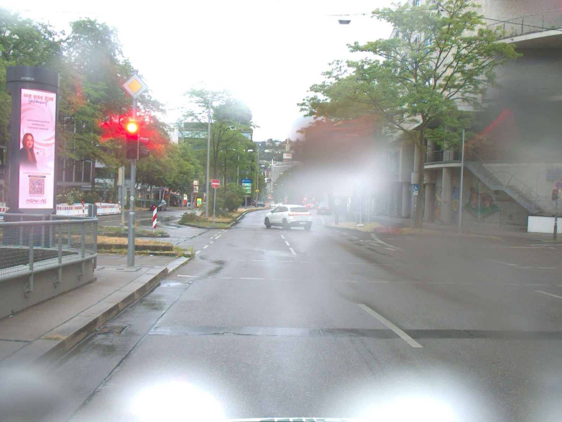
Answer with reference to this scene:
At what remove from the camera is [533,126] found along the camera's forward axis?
2003 inches

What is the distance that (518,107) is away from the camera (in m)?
42.0

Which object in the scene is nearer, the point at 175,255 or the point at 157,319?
the point at 157,319

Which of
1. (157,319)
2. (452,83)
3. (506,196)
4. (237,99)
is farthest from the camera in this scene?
(237,99)

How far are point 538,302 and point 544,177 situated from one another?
33.6 meters

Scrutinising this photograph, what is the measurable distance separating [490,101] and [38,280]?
40.0m

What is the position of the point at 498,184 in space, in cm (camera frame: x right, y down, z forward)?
(1581, -187, 4146)

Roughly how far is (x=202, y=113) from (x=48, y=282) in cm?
4028

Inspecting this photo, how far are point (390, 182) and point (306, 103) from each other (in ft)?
101

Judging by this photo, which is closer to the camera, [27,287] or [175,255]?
[27,287]

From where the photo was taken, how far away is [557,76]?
41.9 meters

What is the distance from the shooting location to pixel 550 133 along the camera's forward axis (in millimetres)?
49663

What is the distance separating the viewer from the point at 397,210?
6773cm

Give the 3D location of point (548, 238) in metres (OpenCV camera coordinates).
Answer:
(15.02, 1.45, 31.98)

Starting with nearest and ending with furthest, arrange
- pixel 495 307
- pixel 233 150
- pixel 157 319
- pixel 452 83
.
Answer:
pixel 157 319, pixel 495 307, pixel 452 83, pixel 233 150

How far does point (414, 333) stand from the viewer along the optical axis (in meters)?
7.15

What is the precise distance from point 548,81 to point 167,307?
4098 cm

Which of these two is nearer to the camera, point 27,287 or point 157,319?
point 27,287

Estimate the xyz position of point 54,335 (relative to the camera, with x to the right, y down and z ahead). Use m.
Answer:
(-2.45, 1.29, 6.14)

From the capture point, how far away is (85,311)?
294 inches

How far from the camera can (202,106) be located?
45.9 metres

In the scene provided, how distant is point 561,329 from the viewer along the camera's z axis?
7495 mm

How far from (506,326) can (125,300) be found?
5.49 meters
